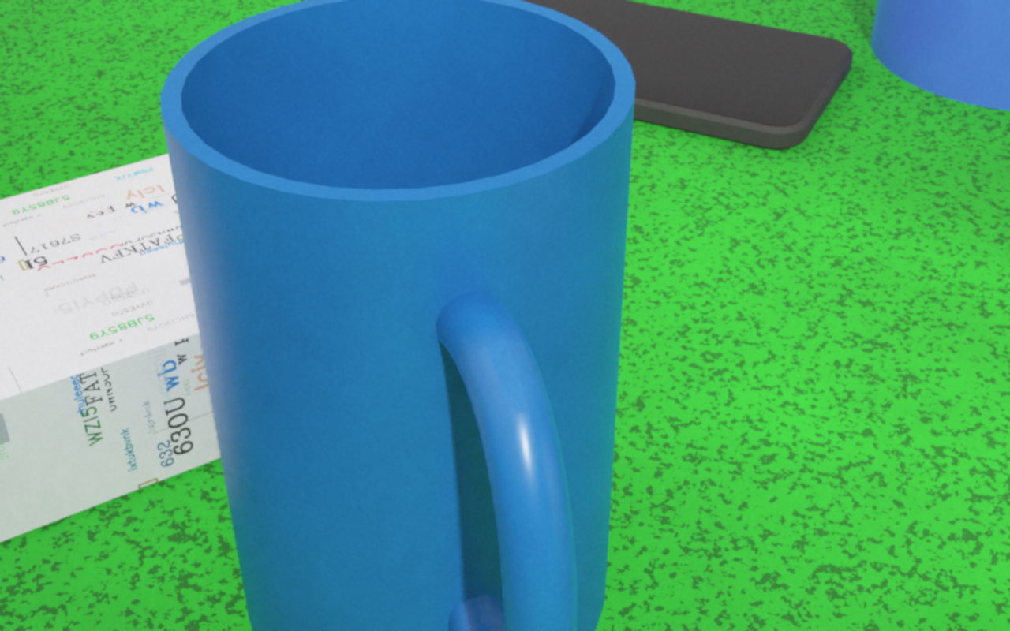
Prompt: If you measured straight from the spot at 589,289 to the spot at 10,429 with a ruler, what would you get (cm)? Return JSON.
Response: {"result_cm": 13.0}

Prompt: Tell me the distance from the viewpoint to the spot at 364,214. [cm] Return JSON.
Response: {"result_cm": 17.6}

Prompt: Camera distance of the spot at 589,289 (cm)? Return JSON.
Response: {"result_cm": 20.1}

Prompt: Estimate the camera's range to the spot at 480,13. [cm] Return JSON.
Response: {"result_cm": 23.0}

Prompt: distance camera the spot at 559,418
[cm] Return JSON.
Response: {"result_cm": 21.0}

